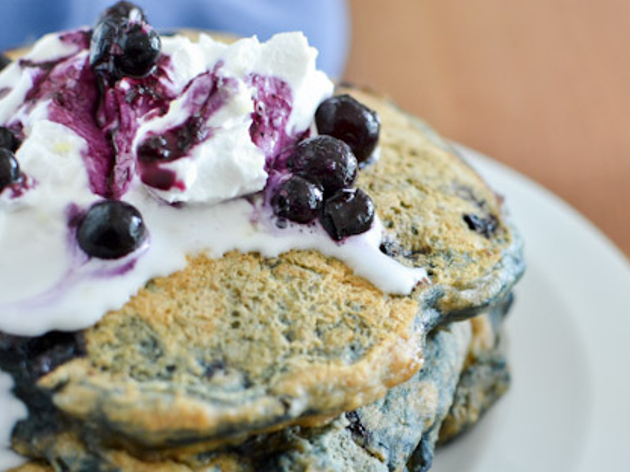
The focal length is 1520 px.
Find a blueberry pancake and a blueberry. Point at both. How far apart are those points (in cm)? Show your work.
Blueberry pancake: pixel (280, 318), depth ~ 23.8 cm
Blueberry: pixel (111, 230), depth ~ 22.5 cm
Offset in the image plane ~ 2.7 cm
Depth offset = 23.8 - 22.5 = 1.3 cm
Straight-line distance = sqrt(offset in the image plane**2 + depth offset**2) = sqrt(2.7**2 + 1.3**2) = 3.0 cm
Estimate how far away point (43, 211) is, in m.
0.23
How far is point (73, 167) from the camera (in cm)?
23.5
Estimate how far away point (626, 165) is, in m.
0.40
